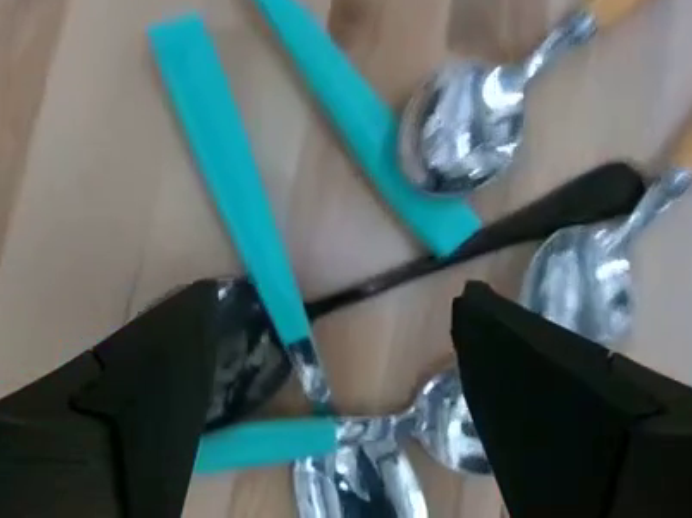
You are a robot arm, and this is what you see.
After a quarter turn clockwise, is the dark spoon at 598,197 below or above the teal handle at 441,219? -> Below.
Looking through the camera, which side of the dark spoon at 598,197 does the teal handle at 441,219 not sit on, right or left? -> Right.
